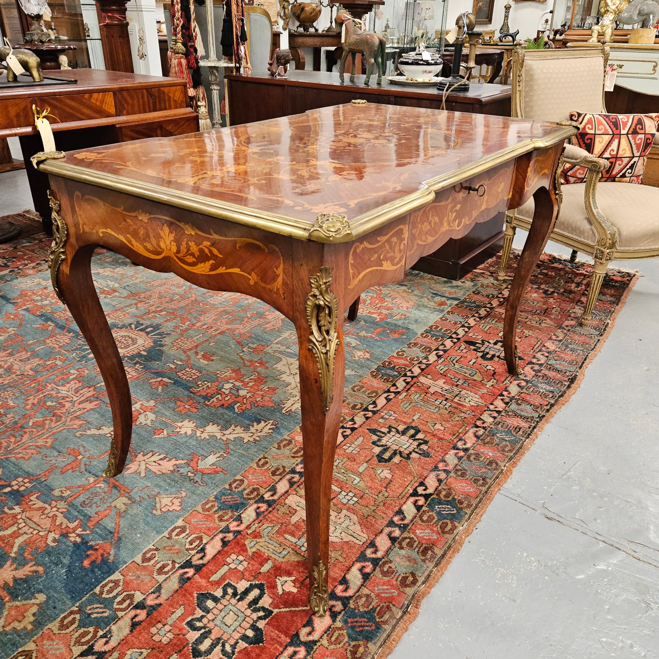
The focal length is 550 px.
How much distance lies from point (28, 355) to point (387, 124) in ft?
5.70

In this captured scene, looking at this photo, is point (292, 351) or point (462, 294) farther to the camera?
point (462, 294)

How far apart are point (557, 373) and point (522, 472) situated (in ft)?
2.22

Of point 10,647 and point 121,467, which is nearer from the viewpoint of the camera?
point 10,647

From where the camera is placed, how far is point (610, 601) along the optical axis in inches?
53.7

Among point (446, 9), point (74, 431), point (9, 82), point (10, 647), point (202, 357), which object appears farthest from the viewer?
point (446, 9)

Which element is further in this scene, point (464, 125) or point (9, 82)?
point (9, 82)

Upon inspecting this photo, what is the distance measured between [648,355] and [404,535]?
1573 millimetres

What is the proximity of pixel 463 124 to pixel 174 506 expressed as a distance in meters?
1.57

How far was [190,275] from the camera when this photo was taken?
120 cm

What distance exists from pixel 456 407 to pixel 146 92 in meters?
2.46

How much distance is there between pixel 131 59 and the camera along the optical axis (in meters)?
5.18

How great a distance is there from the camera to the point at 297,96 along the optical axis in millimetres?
3699

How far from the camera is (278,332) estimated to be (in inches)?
99.7

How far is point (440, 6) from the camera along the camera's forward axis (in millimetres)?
7147

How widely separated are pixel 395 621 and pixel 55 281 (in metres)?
1.20

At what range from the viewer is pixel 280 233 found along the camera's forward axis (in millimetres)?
955

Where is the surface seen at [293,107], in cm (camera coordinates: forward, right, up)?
(377, -25, 153)

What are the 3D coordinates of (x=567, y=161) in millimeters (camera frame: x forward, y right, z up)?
(2476, 1075, 759)

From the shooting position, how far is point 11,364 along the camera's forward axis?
2.24m

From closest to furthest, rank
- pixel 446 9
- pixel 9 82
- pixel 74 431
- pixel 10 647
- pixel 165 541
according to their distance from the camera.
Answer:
1. pixel 10 647
2. pixel 165 541
3. pixel 74 431
4. pixel 9 82
5. pixel 446 9

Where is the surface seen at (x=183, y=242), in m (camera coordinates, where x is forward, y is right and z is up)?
(1.16, -0.31, 0.18)

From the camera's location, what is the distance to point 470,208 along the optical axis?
1525mm
